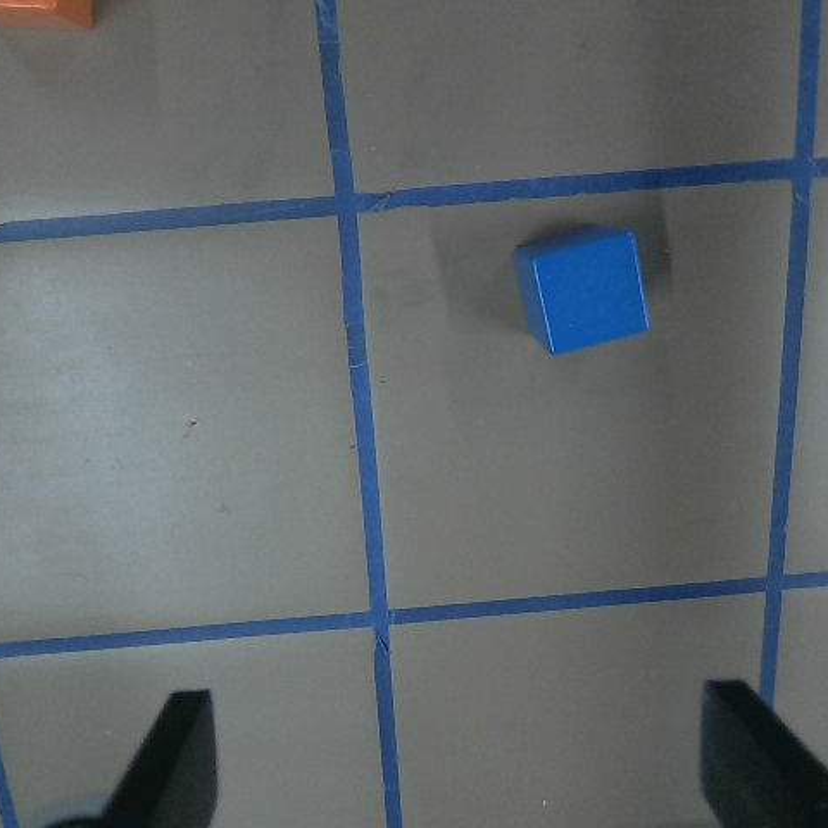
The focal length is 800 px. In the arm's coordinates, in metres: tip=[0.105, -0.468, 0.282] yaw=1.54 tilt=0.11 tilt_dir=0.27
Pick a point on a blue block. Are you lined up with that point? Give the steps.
Blue block: pixel (580, 276)
Going straight down, the gripper lands at: (398, 407)
Offset right in the picture ~ 0.085 m
Offset up in the picture ~ 0.072 m
Picture right, in the arm's axes = (cos(yaw), sin(yaw)) = (cos(1.54), sin(1.54)) = (0.031, 1.000)
Picture up, in the arm's axes = (-sin(yaw), cos(yaw)) = (-1.000, 0.031)
Move = offset right * picture right + offset up * picture up = 0.085 * (0.031, 1.000) + 0.072 * (-1.000, 0.031) = (-0.069, 0.087) m
Goal = tip + move = (0.105, -0.468) + (-0.069, 0.087) = (0.036, -0.381) m
Distance to move = sqrt((-0.069)**2 + 0.087**2) = 0.111 m
Lined up (within 0.02 m)? 0.111 >= 0.02, so no
